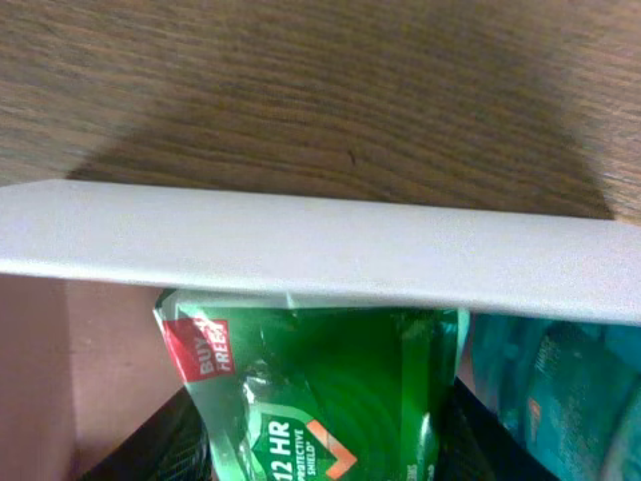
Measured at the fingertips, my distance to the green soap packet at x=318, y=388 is 27 millimeters.
